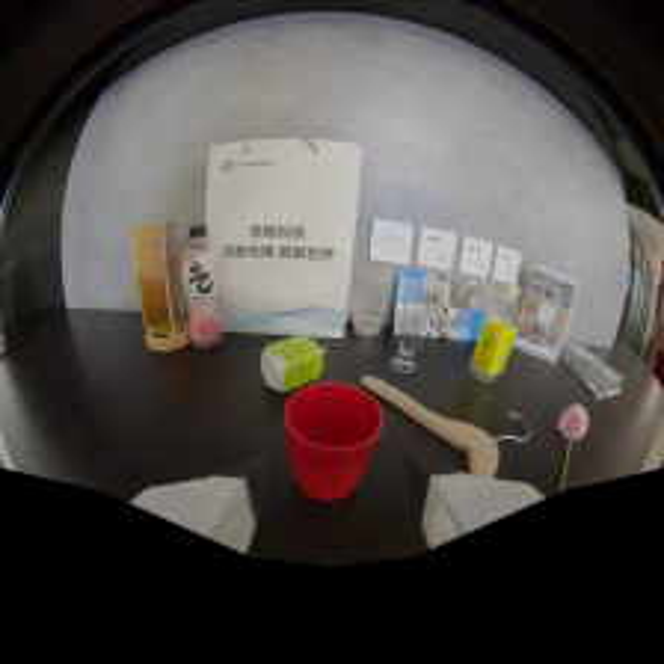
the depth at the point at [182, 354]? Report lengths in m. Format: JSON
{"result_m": 0.391}
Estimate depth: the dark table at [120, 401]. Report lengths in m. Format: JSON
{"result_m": 0.259}
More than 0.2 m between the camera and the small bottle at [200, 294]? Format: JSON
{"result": true}
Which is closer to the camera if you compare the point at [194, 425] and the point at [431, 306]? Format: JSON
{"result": "point at [194, 425]"}
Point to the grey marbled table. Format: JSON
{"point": null}
